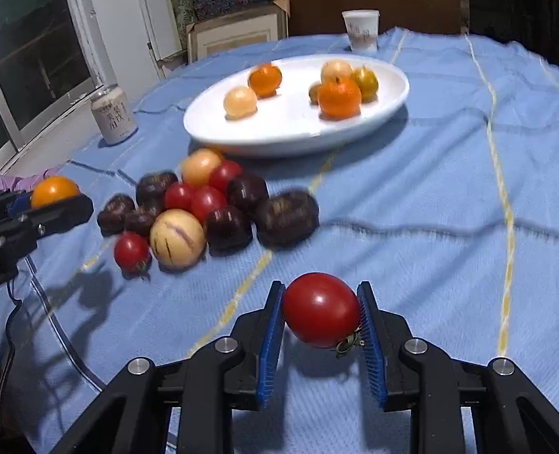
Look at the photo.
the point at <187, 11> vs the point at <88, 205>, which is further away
the point at <187, 11>

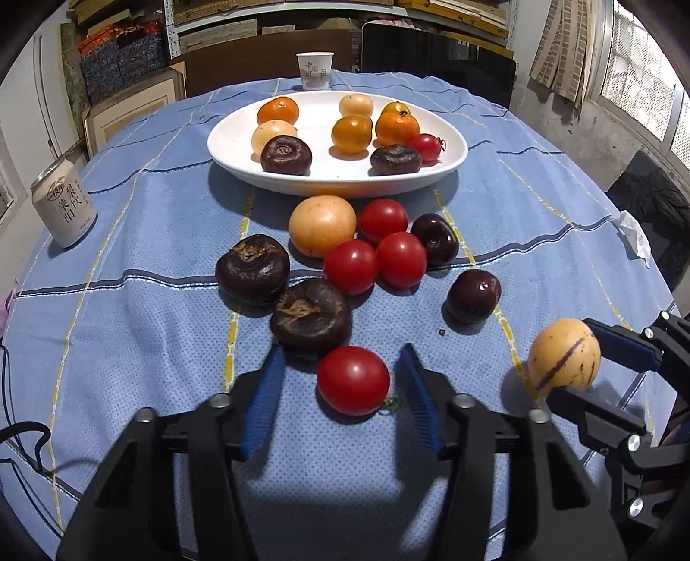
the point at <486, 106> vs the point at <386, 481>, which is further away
the point at <486, 106>

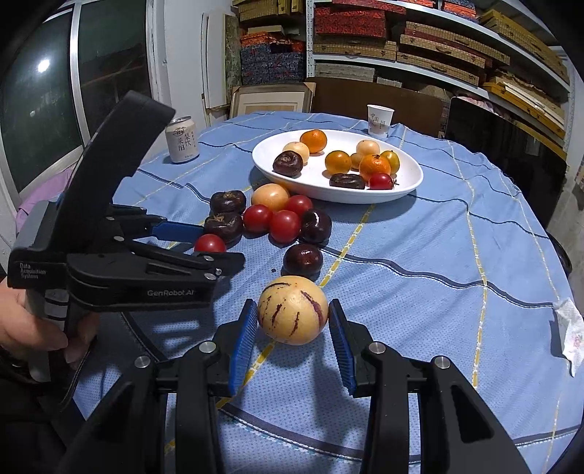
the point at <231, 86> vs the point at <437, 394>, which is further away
the point at <231, 86>

